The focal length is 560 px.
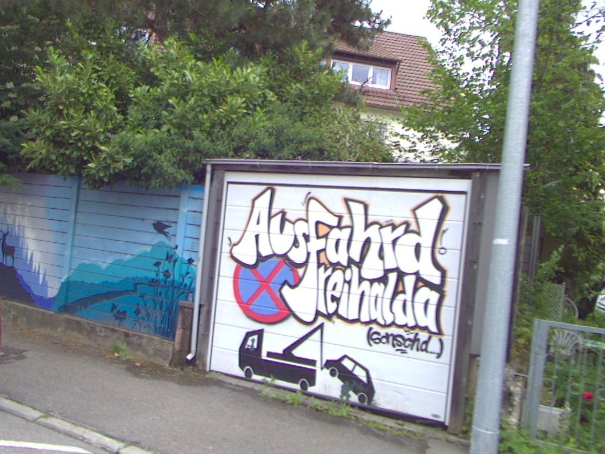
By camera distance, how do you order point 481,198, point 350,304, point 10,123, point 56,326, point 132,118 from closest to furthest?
point 481,198 < point 350,304 < point 132,118 < point 56,326 < point 10,123

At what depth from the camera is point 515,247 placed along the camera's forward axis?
4.87 m

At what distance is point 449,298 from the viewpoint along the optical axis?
18.0ft

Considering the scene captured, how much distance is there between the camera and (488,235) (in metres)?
5.34

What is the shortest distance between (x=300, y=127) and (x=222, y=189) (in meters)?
1.28

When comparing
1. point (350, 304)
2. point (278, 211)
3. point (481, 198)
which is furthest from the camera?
point (278, 211)

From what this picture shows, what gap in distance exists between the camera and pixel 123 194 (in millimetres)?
6944

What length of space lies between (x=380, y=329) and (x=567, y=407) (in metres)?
2.61

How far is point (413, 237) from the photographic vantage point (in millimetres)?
5673

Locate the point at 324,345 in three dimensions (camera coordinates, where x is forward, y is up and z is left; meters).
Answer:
(5.87, -1.20, -0.22)

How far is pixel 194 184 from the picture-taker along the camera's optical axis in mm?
6494

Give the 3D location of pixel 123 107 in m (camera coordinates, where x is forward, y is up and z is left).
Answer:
(7.16, 1.50, 2.34)

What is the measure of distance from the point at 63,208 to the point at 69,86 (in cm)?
166

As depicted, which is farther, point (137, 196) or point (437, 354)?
point (137, 196)

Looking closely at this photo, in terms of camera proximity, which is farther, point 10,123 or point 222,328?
point 10,123

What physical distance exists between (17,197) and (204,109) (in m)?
3.35

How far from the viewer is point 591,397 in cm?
570

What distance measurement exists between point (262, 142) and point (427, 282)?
8.07 ft

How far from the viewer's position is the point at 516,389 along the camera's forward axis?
16.8 ft

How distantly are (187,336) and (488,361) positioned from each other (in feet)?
10.6

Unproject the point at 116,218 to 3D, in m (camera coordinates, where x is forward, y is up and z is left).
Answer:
(6.97, 0.11, 2.38)

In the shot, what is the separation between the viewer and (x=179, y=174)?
628cm

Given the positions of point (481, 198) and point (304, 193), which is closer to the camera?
point (481, 198)
